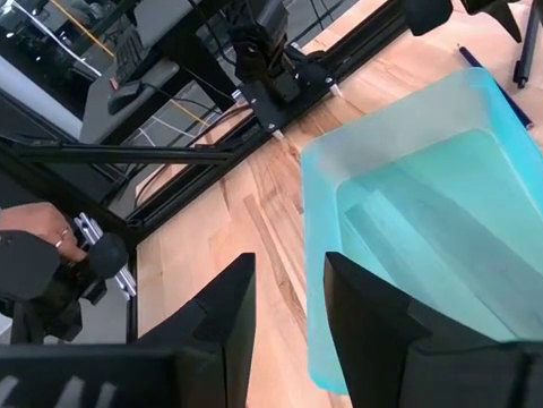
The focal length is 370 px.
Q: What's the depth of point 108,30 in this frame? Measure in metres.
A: 3.11 m
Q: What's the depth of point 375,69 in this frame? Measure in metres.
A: 0.54 m
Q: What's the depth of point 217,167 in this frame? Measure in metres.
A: 0.60 m
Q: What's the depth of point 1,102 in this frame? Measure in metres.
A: 2.59 m
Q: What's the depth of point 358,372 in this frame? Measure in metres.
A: 0.08 m
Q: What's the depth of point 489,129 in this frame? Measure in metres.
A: 0.37 m
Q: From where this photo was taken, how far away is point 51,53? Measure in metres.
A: 3.06 m
